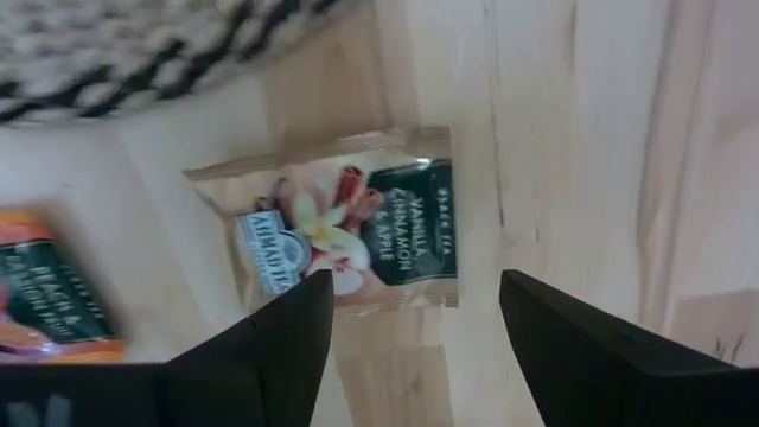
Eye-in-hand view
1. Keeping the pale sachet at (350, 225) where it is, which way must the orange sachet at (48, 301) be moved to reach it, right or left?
right
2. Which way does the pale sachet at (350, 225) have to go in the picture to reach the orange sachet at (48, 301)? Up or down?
down
